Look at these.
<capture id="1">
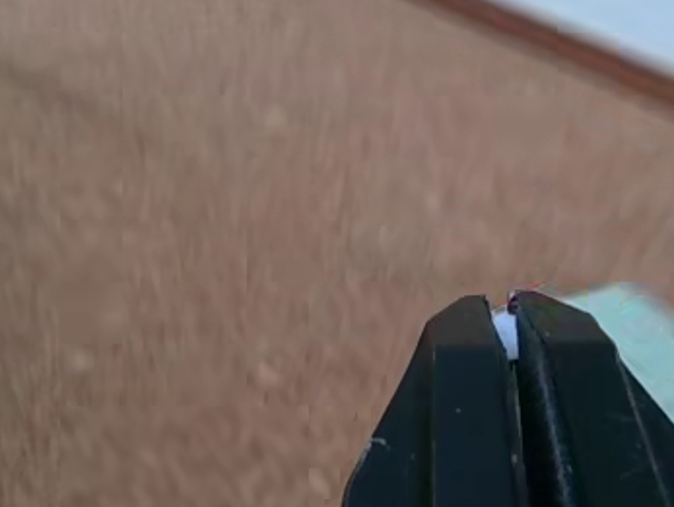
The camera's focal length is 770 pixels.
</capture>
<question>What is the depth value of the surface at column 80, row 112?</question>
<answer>~21.1 centimetres</answer>
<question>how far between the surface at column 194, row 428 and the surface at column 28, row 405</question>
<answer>~3.1 centimetres</answer>
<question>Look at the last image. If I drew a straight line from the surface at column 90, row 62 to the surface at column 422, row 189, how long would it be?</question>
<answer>~10.9 centimetres</answer>
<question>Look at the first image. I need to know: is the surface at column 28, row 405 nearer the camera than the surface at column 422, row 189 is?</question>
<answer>yes</answer>
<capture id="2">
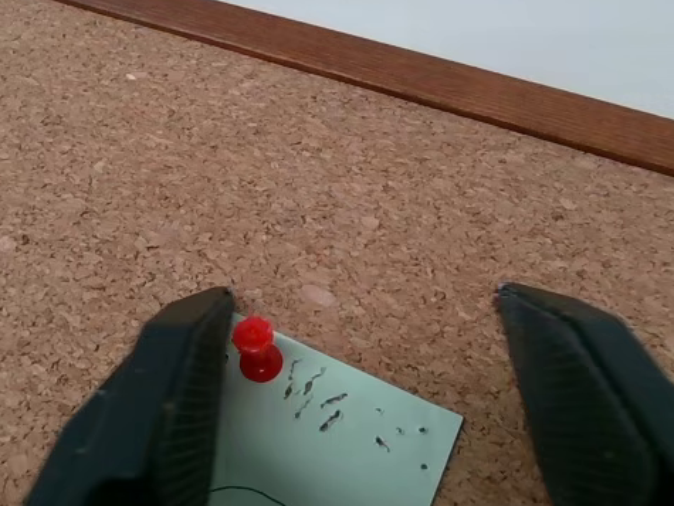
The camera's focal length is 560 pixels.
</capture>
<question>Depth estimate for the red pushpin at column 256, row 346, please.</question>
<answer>~9.0 centimetres</answer>
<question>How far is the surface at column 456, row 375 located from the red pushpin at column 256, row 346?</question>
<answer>~3.6 centimetres</answer>
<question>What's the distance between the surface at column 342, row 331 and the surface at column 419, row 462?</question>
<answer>~2.6 centimetres</answer>
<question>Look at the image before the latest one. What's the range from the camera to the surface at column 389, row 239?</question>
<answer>~17.4 centimetres</answer>
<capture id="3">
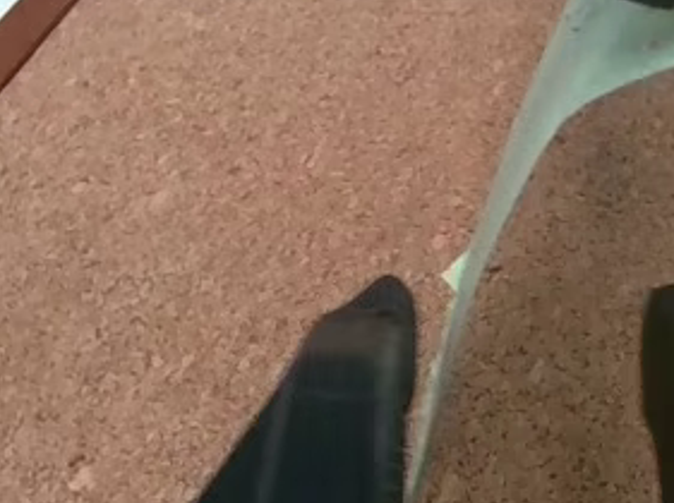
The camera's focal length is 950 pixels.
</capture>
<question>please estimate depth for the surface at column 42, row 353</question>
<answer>~18.2 centimetres</answer>
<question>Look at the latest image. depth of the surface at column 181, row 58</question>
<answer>~24.2 centimetres</answer>
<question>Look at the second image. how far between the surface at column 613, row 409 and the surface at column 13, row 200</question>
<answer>~12.1 centimetres</answer>
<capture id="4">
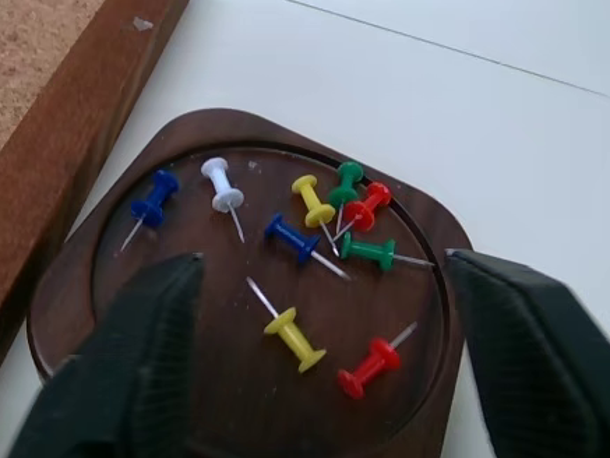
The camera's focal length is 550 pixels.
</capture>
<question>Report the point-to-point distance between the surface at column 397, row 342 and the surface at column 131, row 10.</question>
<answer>~12.5 centimetres</answer>
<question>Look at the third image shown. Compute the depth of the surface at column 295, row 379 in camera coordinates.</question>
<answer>~9.9 centimetres</answer>
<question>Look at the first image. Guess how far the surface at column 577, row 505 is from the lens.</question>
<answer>~6.0 centimetres</answer>
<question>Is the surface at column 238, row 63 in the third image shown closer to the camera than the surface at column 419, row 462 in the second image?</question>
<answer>no</answer>
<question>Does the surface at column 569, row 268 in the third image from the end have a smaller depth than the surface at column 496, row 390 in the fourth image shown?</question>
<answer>no</answer>
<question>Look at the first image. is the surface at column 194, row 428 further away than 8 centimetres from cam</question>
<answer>yes</answer>
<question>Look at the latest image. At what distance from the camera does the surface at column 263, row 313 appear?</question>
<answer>~13.1 centimetres</answer>
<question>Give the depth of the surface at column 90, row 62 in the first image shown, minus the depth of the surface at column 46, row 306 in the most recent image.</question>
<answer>12.0 centimetres</answer>
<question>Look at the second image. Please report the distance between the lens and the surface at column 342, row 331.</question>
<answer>~10.3 centimetres</answer>
